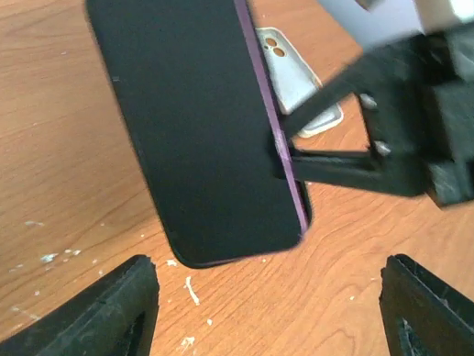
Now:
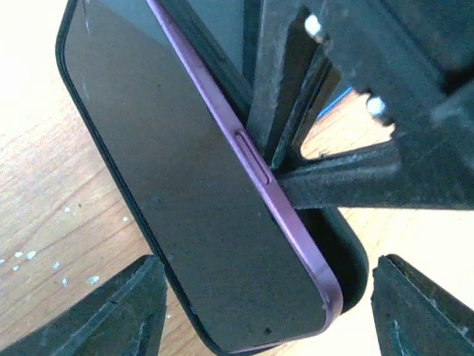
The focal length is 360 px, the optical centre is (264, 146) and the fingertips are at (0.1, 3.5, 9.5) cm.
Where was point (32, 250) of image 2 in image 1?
[78, 249]
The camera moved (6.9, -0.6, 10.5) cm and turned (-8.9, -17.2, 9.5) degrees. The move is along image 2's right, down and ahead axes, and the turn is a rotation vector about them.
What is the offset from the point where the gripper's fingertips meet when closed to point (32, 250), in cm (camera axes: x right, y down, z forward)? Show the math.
Match in image 1: (78, 249)
Lens distortion: small
Without the rotation = (78, 249) rotated by (8.9, 17.2, -9.5) degrees = (216, 201)
Shift in x = 216 − 32 = 184 px
Pixels from centre = 216 − 264 = -48 px
Depth = (focal length × move right − pixels from centre × move ahead) ÷ shift = (360 × 6.9 − (-48) × 10.5) ÷ 184 = (2484 − (-504)) ÷ 184 = 2988 ÷ 184 = 16.2 cm
Right of the camera ≈ -10.6 cm
Down from the camera ≈ 4.7 cm
Offset = (right, down, depth) − fingertips = (-10.6, 4.7, 16.2) − (0.1, 3.5, 9.5) = (-10.7, 1.2, 6.7) cm
Between the fingers? no
